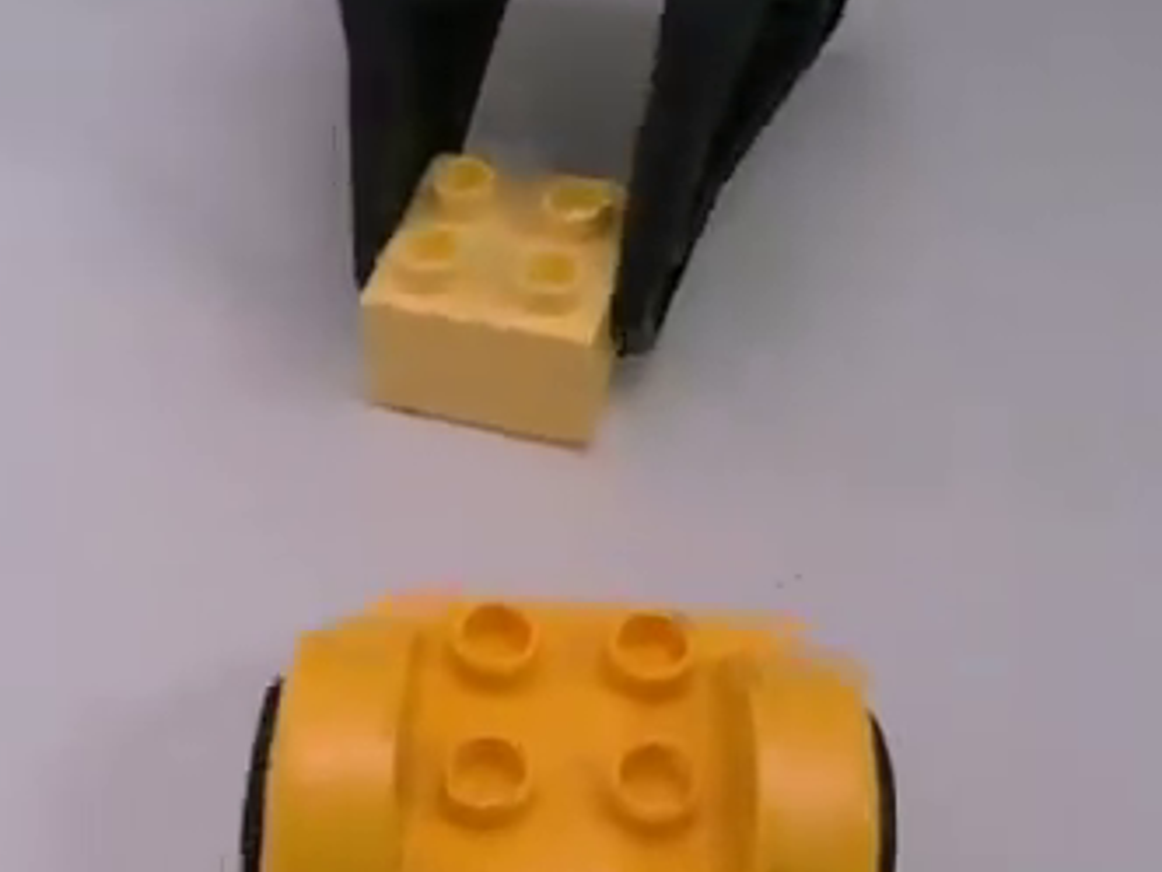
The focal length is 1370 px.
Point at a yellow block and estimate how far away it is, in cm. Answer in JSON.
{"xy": [491, 285], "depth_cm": 18.2}
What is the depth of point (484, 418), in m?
0.19
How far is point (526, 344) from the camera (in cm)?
17.9
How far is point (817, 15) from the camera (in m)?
0.21
